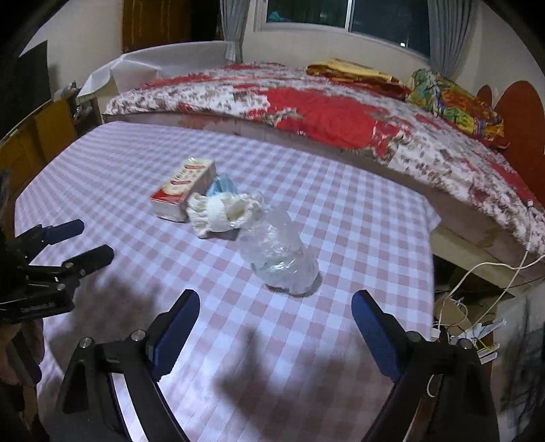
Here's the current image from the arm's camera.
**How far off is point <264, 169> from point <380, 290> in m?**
0.259m

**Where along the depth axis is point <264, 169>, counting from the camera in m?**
0.342m

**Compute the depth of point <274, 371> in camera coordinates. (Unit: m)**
0.150m

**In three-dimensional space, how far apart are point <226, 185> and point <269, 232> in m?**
0.100m

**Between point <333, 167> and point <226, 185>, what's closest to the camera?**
Point <226, 185>

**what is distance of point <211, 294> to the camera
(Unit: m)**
0.196m

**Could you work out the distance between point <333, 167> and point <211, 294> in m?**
0.298m

